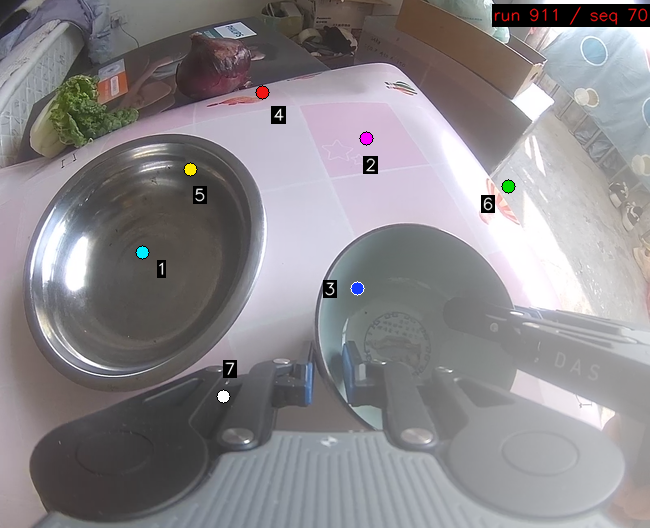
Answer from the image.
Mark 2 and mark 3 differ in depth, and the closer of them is mark 3.
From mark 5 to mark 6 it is 118.3 cm.
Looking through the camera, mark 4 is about 28.1 cm away.
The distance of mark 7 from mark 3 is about 10.2 cm.
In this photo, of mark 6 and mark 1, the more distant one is mark 6.
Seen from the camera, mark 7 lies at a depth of 8.6 cm.
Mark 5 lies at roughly 18.8 cm from the camera.
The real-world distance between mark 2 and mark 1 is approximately 21.8 cm.
